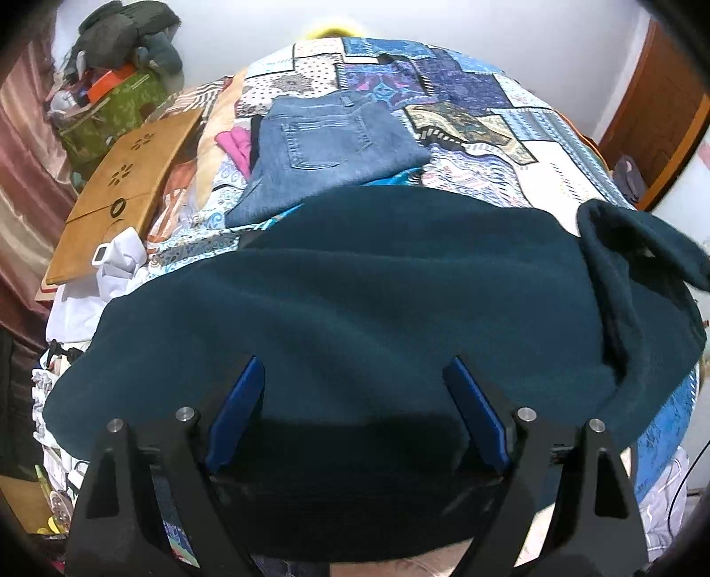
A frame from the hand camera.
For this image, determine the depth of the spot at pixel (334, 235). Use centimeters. 19.1 centimeters.
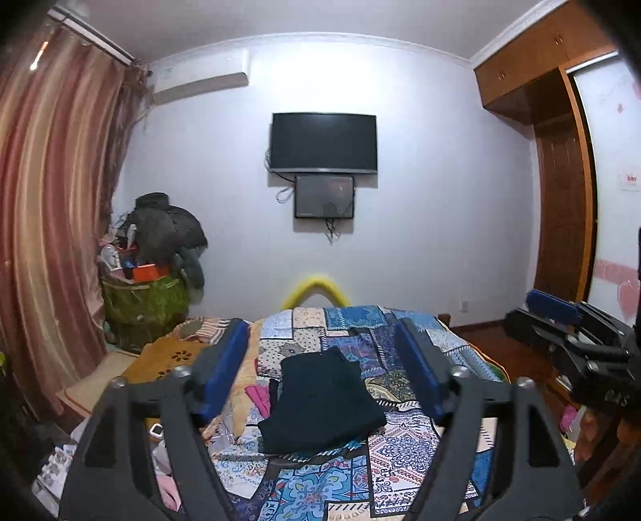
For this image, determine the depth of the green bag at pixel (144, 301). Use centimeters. 121.8 centimeters.
